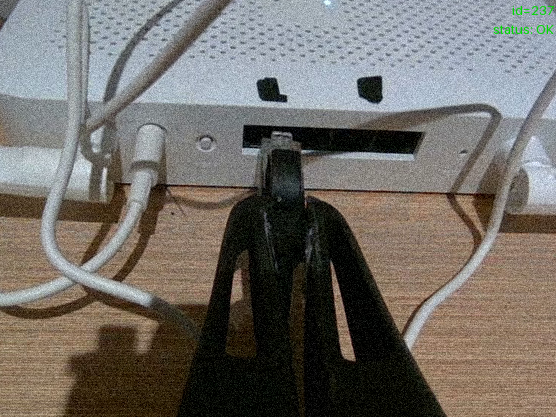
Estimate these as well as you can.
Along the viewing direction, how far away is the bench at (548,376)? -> 144 millimetres.
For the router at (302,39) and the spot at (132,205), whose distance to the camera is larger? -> The router at (302,39).
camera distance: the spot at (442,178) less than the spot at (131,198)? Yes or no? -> No.
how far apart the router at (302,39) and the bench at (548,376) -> 136 millimetres.
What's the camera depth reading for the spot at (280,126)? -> 165 millimetres.
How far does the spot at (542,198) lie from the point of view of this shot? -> 157 millimetres.
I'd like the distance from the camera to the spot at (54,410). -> 120 millimetres.
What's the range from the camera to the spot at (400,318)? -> 152 millimetres.
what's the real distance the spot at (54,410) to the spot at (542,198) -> 156 millimetres.
